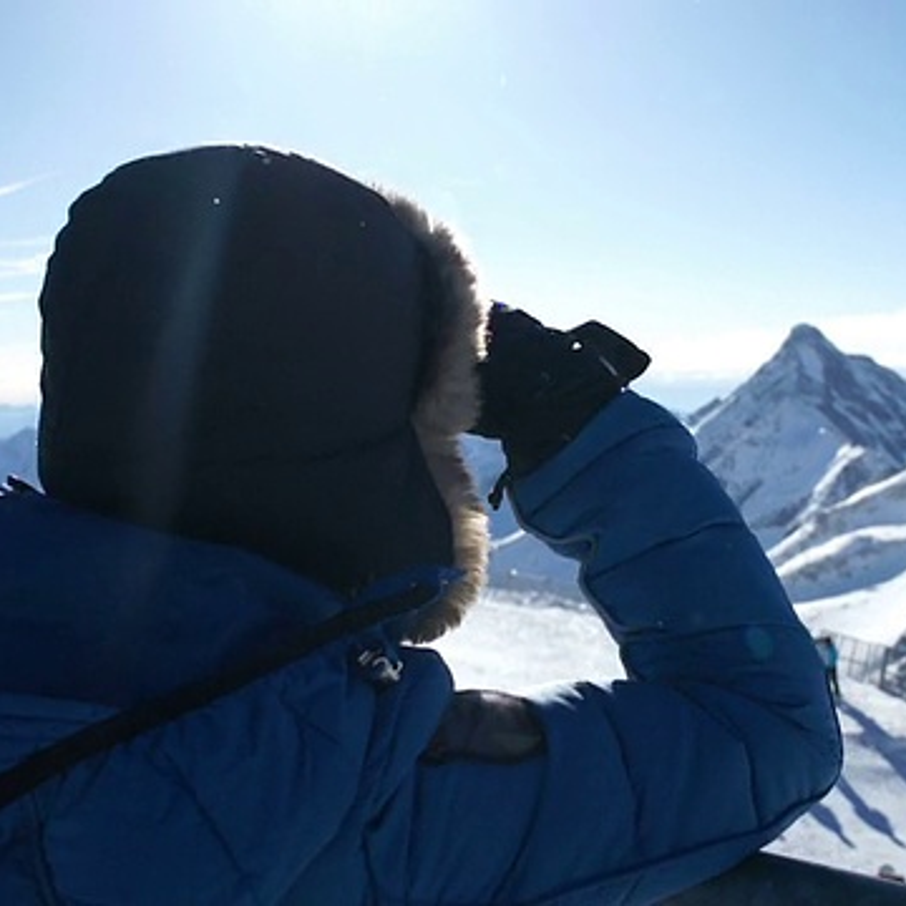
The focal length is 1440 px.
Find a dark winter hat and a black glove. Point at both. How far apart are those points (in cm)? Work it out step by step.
Dark winter hat: pixel (268, 368), depth ≈ 79.6 cm
Black glove: pixel (547, 383), depth ≈ 94.9 cm
Gap across the image ≈ 14.4 cm
Depth gap = 94.9 - 79.6 = 15.3 cm
Total distance = √(gap across the image² + depth gap²) = √(14.4² + 15.3²) = 21.0 cm
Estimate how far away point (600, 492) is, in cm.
94.4
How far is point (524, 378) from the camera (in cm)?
94.8
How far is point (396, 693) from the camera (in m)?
0.795
